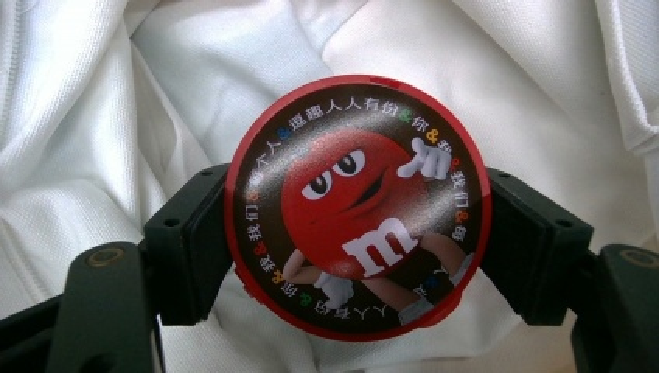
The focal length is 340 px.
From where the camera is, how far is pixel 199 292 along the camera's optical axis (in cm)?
7.1

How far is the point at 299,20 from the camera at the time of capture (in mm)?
156

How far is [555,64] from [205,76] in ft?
0.480

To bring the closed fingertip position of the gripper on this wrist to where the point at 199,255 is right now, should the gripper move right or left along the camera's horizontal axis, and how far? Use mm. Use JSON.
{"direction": "left", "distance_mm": 37}

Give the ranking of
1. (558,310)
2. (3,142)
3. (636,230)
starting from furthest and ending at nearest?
(636,230)
(3,142)
(558,310)

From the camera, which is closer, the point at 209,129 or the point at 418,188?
the point at 418,188

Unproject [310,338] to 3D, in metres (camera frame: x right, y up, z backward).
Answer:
(-0.007, -0.053, -0.118)

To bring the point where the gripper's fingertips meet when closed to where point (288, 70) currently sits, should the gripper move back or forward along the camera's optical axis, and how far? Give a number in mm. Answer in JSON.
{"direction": "forward", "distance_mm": 42}

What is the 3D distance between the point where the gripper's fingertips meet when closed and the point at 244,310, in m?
0.060

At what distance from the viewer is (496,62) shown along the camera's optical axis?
0.462ft

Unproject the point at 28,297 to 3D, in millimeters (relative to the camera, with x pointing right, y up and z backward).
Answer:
(-99, -36, -110)

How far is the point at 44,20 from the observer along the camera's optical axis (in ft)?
0.365

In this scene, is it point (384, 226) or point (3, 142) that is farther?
point (3, 142)

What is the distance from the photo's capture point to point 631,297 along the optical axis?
0.181ft

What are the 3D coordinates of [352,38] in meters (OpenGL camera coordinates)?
(0.010, 0.068, -0.155)

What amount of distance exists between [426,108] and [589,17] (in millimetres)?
85

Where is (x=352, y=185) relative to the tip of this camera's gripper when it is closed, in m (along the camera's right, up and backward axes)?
(-0.005, 0.002, 0.035)

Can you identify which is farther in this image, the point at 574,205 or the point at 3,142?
the point at 574,205

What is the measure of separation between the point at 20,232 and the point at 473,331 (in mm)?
166

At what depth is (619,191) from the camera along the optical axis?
0.136 meters

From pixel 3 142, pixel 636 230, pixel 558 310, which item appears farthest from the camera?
pixel 636 230

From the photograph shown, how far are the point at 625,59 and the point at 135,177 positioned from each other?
0.163 meters

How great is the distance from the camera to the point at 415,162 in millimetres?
76

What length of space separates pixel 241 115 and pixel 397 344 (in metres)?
0.120

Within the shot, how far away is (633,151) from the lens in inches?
4.04

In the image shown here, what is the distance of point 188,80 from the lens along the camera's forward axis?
0.529 feet
